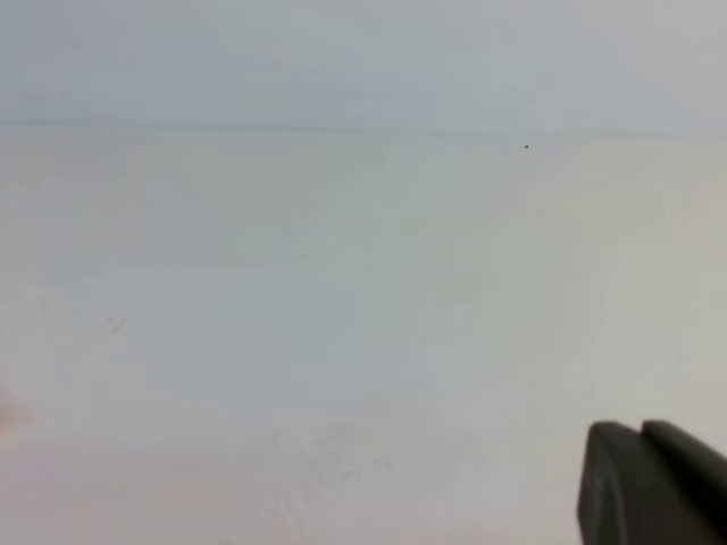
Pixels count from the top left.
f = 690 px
What's the distance from my viewpoint to the spot at (521, 293)? Looks like 447mm.
Can you tell how far the spot at (595, 33) is from the camera? It's about 581mm away.
which one closer to camera, the spot at (298, 380) or the spot at (35, 90)? The spot at (298, 380) is closest.
Need to know the nearer one: the spot at (157, 323) or the spot at (83, 19). the spot at (157, 323)
What distance separates the spot at (94, 102) from the camera? 573mm from the camera.
